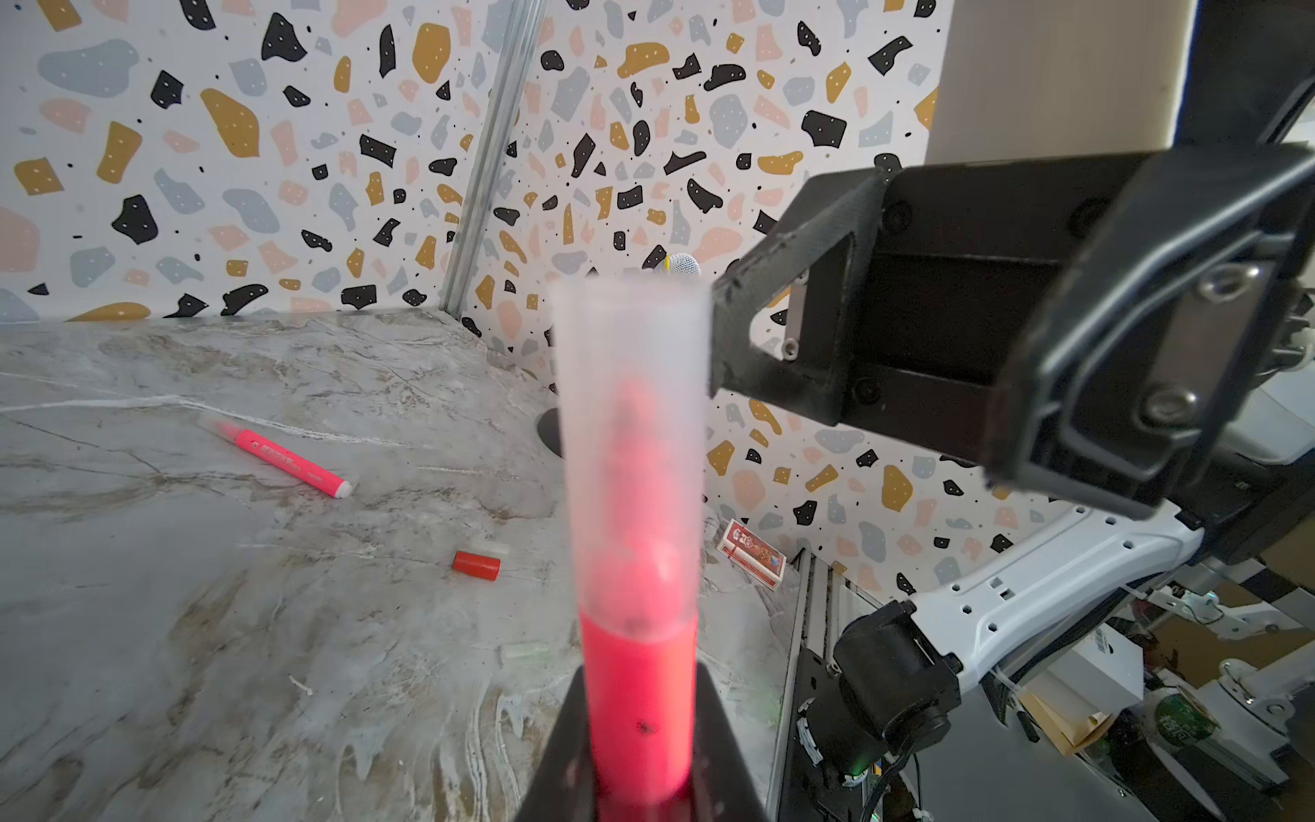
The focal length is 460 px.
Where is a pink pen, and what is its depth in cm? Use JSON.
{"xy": [216, 423], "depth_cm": 39.3}
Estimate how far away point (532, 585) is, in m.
0.43
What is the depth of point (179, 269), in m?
0.49
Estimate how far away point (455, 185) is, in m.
0.72
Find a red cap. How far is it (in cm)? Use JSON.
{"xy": [481, 566], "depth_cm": 40.2}
